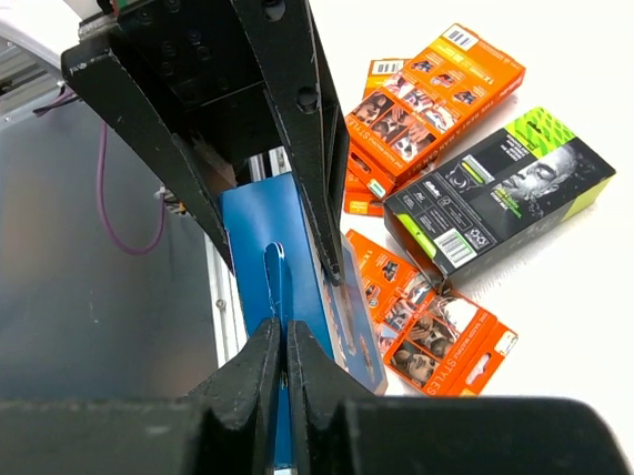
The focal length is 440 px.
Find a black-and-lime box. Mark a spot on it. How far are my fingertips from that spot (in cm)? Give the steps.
Where the fingertips would meet: pixel (276, 320), depth: about 14.9 cm
Black-and-lime box: pixel (533, 174), depth: about 39.4 cm
Ahead = object depth - fingertip depth = 39.4 - 14.9 = 24.5 cm
Right of the fingertips: about 22.9 cm
Down from the fingertips: about -10.1 cm
Straight-line distance = sqrt(ahead^2 + right^2 + down^2) = sqrt(24.5^2 + 22.9^2 + (-10.1)^2) = 35.0 cm
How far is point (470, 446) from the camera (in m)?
0.031
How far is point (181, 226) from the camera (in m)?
0.593
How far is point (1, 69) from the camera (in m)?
0.886
